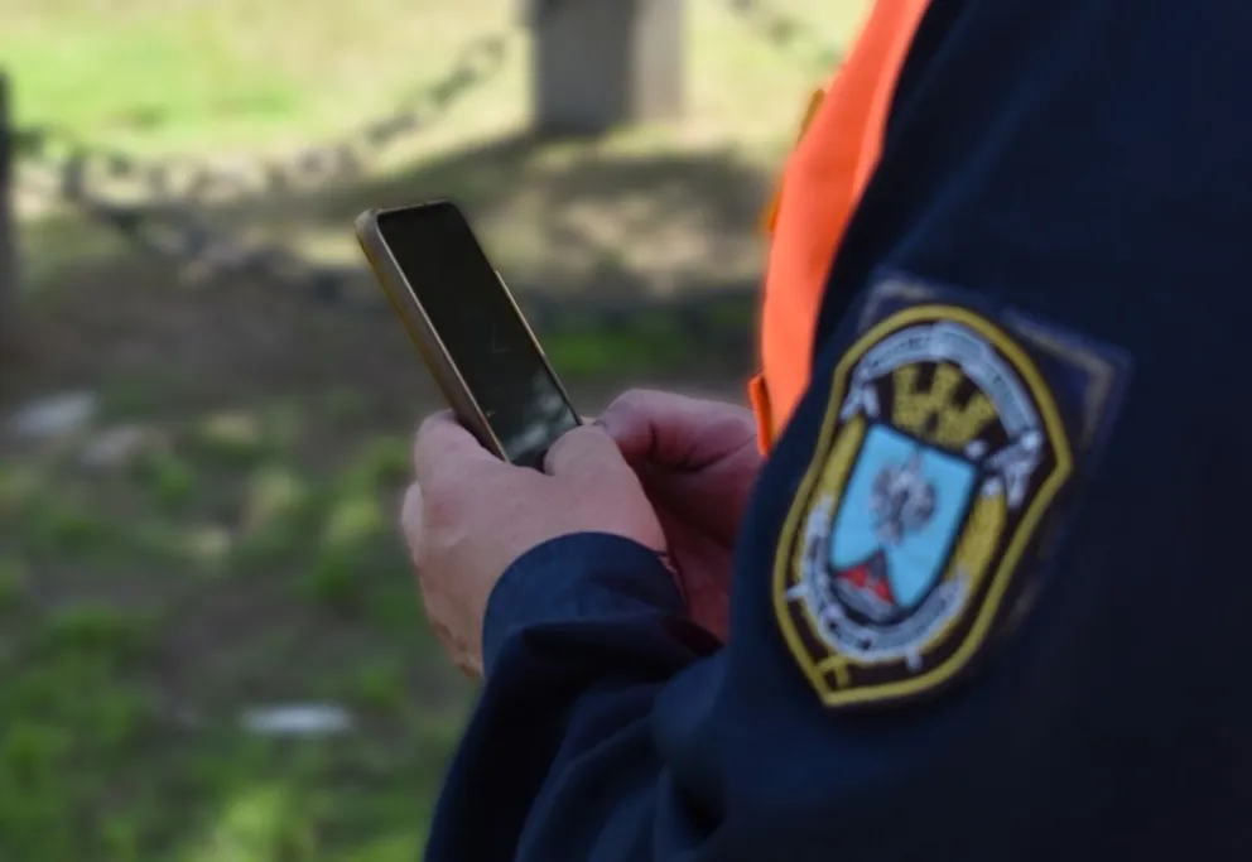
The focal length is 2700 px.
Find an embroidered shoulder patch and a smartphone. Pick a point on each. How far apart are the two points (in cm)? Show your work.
Embroidered shoulder patch: at (921, 504), depth ≈ 73.3 cm
Smartphone: at (467, 330), depth ≈ 102.1 cm
Difference in the image plane ≈ 15.2 cm
Depth difference = 102.1 - 73.3 = 28.8 cm
Distance = √(difference in the image plane² + depth difference²) = √(15.2² + 28.8²) = 32.6 cm
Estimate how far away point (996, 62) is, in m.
0.739
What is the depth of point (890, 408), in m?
0.739
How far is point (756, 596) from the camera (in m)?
0.760
